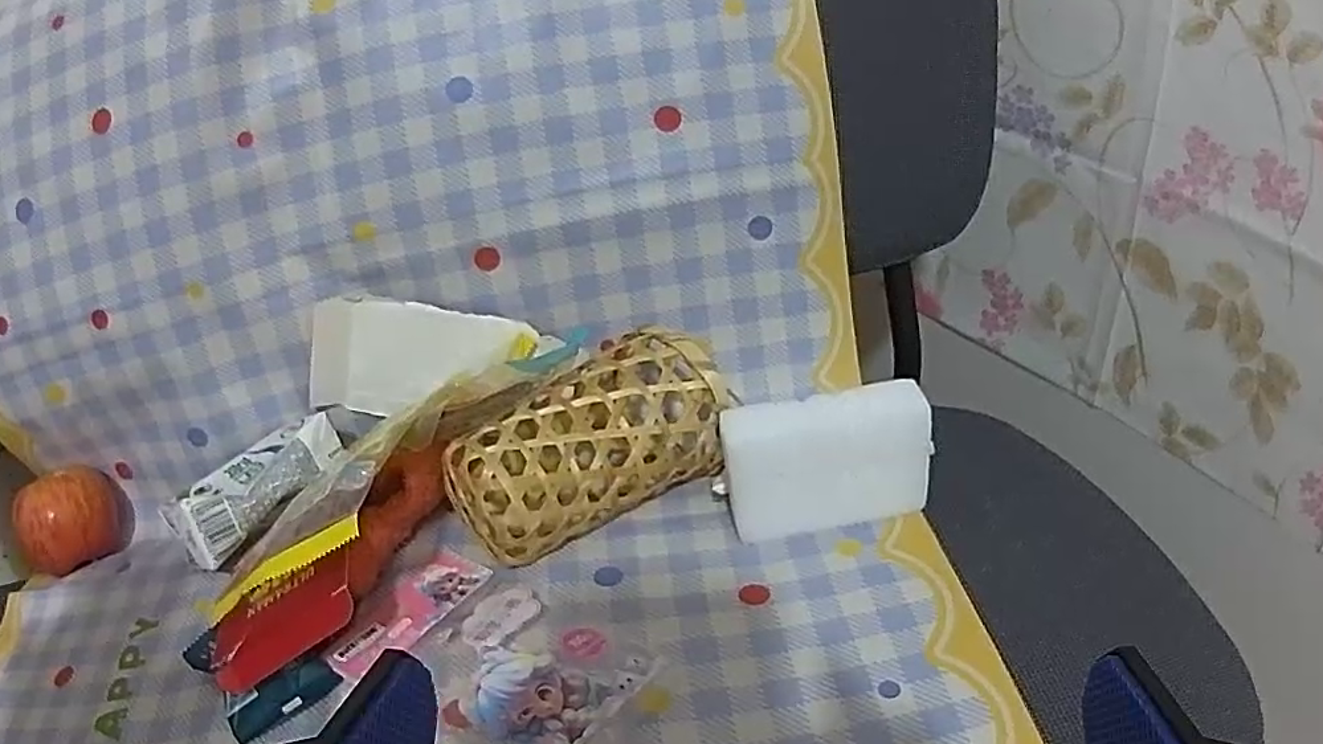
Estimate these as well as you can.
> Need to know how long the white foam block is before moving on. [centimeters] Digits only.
10.5
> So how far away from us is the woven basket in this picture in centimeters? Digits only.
38.5
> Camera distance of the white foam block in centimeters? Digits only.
39.8
